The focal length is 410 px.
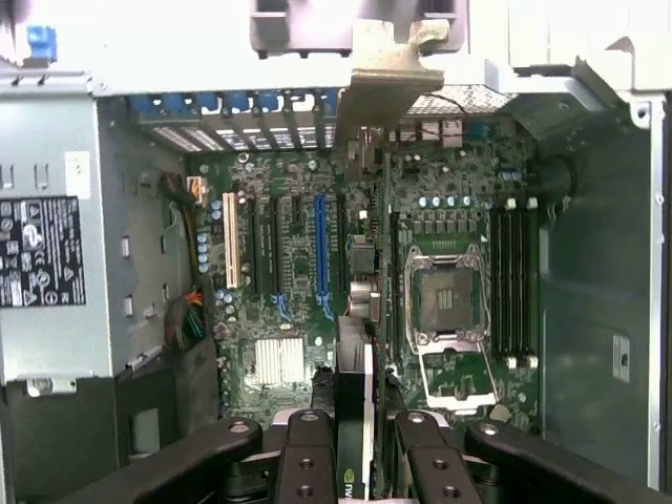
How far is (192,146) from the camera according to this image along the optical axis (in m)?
0.348

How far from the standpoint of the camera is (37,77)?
9.25 inches

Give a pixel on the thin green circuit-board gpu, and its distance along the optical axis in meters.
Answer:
[358,374], 0.127 meters

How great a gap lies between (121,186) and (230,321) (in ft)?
0.555

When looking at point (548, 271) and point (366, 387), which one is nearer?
point (366, 387)

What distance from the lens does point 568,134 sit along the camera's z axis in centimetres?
31.4

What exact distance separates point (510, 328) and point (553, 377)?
56mm

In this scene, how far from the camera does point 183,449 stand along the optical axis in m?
0.088

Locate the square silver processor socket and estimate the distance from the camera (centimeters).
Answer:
(446,300), 39.1 centimeters

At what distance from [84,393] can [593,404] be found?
1.161ft

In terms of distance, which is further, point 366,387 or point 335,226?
point 335,226

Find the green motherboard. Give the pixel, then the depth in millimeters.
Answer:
(285, 305), 386 millimeters

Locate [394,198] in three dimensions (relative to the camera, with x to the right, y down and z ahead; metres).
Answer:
(0.055, -0.054, 0.386)

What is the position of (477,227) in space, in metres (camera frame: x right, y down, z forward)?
(0.134, -0.028, 0.389)

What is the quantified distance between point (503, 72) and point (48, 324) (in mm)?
311

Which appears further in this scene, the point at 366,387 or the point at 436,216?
the point at 436,216

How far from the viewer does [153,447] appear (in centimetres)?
26.5

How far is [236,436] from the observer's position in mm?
94

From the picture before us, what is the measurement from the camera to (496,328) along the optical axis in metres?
0.392

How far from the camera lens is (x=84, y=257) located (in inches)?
9.43
